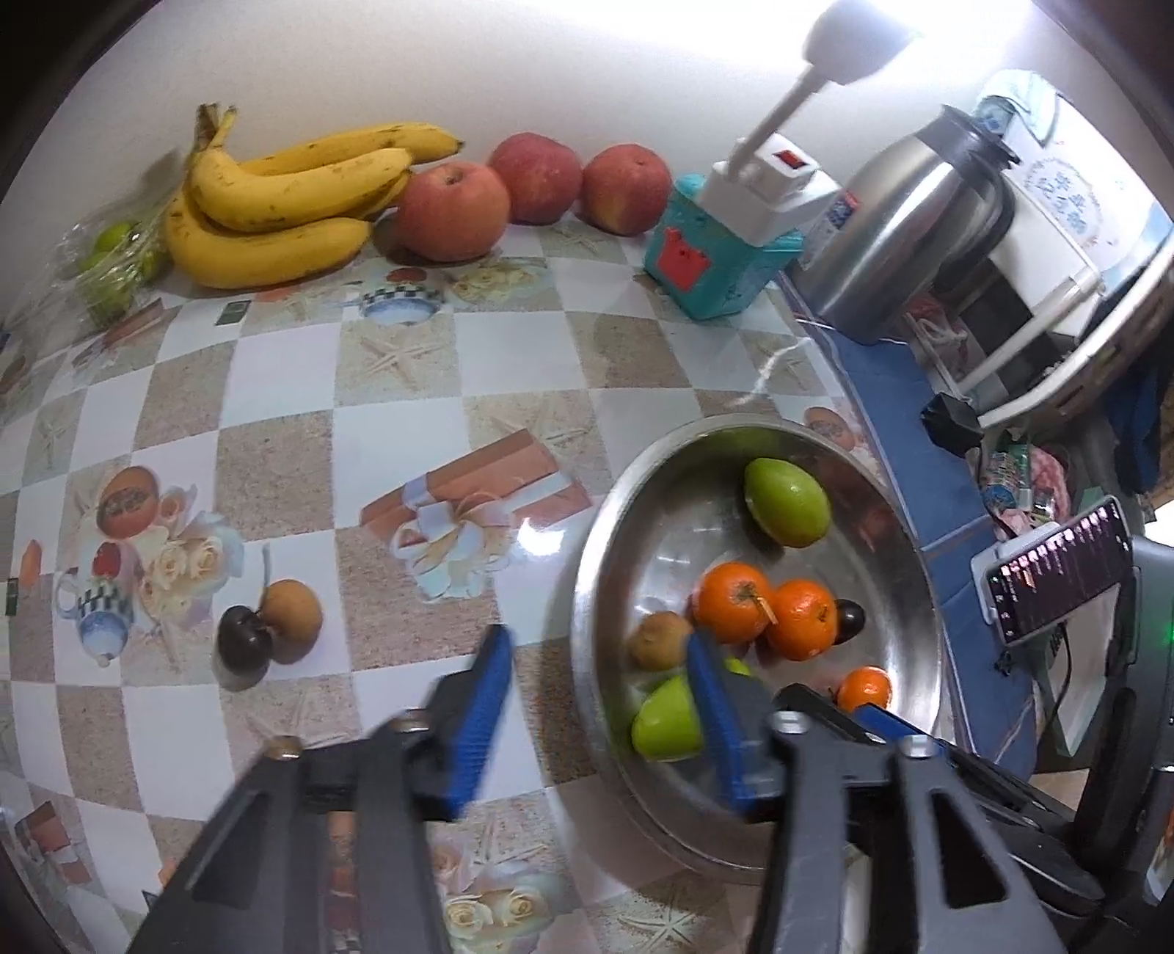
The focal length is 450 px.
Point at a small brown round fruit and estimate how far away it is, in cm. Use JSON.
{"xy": [658, 643], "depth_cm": 17.7}
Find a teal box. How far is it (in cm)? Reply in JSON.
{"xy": [711, 273], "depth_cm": 25.5}
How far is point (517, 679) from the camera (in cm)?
17.4
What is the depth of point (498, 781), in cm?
15.5
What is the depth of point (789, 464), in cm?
22.1
